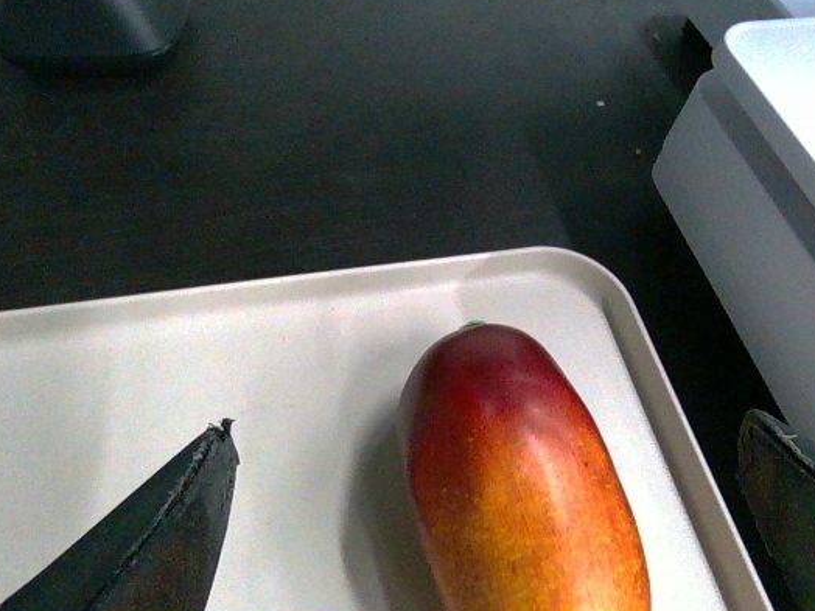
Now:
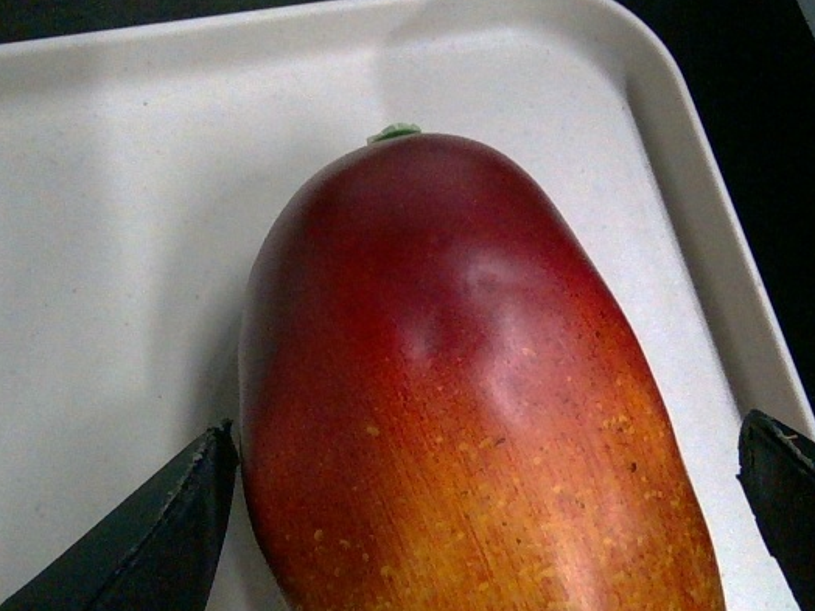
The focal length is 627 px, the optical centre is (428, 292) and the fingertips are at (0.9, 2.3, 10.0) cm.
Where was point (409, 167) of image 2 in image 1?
[482, 337]
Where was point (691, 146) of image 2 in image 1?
[639, 337]
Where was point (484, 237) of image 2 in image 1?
[519, 366]
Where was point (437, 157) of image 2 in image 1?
[495, 333]
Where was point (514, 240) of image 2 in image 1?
[532, 367]
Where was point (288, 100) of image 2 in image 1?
[410, 309]
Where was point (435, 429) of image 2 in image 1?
[498, 438]
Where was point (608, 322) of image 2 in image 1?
[576, 406]
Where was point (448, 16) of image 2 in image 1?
[498, 266]
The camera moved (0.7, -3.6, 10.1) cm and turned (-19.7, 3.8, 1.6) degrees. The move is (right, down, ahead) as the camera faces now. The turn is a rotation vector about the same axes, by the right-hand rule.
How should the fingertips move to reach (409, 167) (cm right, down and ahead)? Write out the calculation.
Match in image 1: (482, 337)
Lens distortion: small
Corrected for the turn = (482, 337) rotated by (19.7, -3.8, -1.6) degrees = (439, 116)
Disparity in y = 116 - 167 = -51 px
Pixels from centre = 116 - 292 = -176 px
Depth = (focal length * move down - pixels from centre * move ahead) / disparity = (627 * (-3.6) - (-176) * 10.1) / (-51) = (-2257.2 - (-1777.6)) / (-51) = -479.6 / (-51) = 9.4 cm
Right of the camera = (x - centre x) * depth / focal length = (409 - 428) * 9.4 / 627 = -0.3 cm
Down from the camera = (y - centre y) * depth / focal length = (167 - 292) * 9.4 / 627 = -1.9 cm
From the fingertips = (right, down, depth) - fingertips = (-0.3, -1.9, 9.4) - (0.9, 2.3, 10.0) = (-1.2, -4.2, -0.6) cm
Between the fingers? no
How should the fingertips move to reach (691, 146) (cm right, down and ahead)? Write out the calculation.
Match in image 1: (639, 337)
Lens distortion: small
Corrected for the turn = (639, 337) rotated by (19.7, -3.8, -1.6) degrees = (598, 113)
Disparity in x = 598 - 691 = -93 px
Pixels from centre = 598 - 428 = 170 px
Depth = (focal length * move right - pixels from centre * move ahead) / disparity = (627 * 0.7 - 170 * 10.1) / (-93) = (438.9 - 1717) / (-93) = -1278.1 / (-93) = 13.7 cm
Right of the camera = (x - centre x) * depth / focal length = (691 - 428) * 13.7 / 627 = 5.7 cm
Down from the camera = (y - centre y) * depth / focal length = (146 - 292) * 13.7 / 627 = -3.2 cm
From the fingertips = (right, down, depth) - fingertips = (5.7, -3.2, 13.7) - (0.9, 2.3, 10.0) = (4.8, -5.5, 3.7) cm
Between the fingers? no
